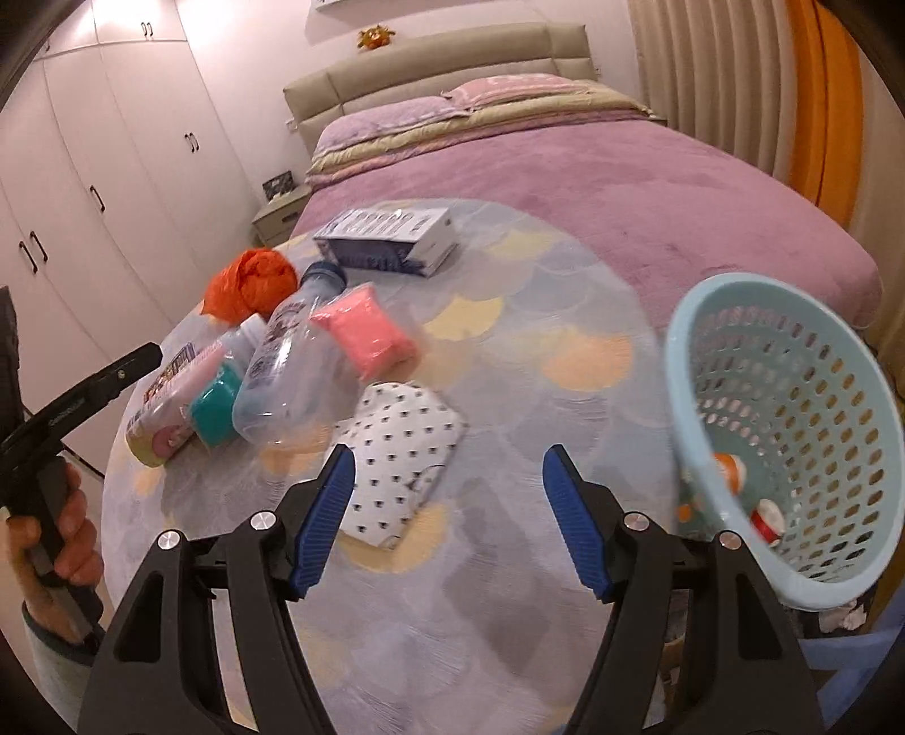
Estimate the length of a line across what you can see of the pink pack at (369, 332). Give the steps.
Real size ≈ 3.7 cm
Edges: (344, 352), (390, 317)
Size in the image = sqrt((390 - 344)^2 + (352 - 317)^2) = 58 px
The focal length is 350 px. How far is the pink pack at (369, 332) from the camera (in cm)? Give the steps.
Distance from the camera = focal length * real size / size in the image = 350 * 3.7 / 58 = 22.3 cm
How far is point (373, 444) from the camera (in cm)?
17.8
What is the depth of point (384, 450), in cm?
17.6
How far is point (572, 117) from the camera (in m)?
1.270
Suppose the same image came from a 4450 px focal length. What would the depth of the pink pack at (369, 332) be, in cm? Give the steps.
Distance from the camera = focal length * real size / size in the image = 4450 * 3.7 / 58 = 283.9 cm
